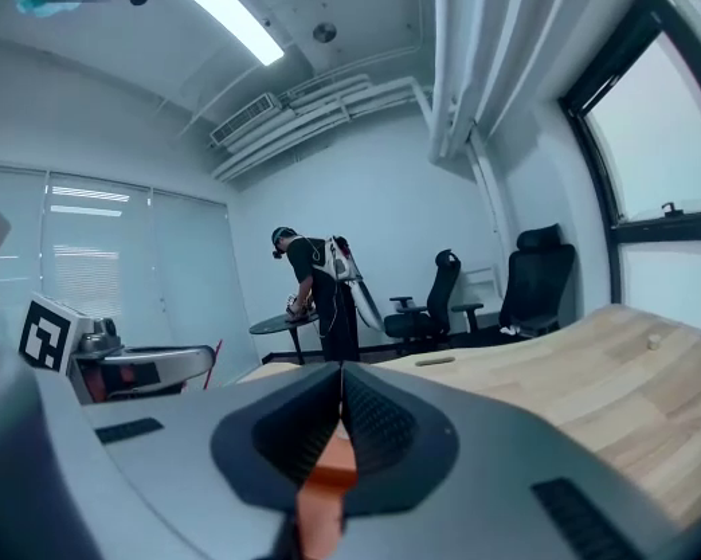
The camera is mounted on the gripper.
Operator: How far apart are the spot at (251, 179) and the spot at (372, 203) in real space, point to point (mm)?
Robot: About 1872mm
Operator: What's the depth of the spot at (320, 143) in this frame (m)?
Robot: About 2.257m
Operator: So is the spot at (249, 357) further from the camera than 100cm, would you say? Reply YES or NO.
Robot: YES
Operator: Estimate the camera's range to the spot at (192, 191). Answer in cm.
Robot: About 193.9cm
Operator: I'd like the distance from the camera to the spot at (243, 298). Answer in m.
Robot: About 2.590m
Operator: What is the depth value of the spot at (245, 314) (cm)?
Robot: About 256.2cm
